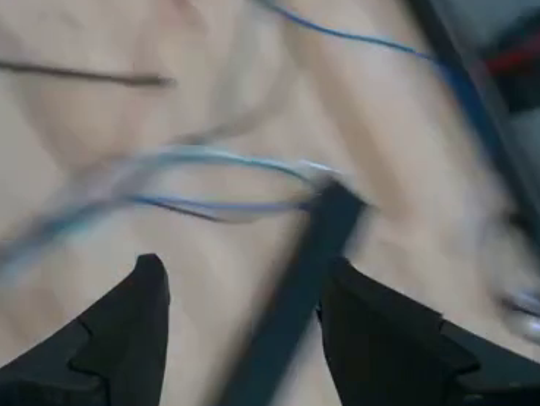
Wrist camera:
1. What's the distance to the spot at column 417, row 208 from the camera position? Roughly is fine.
45 cm
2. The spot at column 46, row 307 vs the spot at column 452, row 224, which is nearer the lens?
The spot at column 46, row 307
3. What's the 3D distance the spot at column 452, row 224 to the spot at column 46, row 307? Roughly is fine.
36 cm
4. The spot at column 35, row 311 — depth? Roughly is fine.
30 cm
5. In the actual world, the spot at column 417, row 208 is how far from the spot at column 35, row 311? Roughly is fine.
33 cm
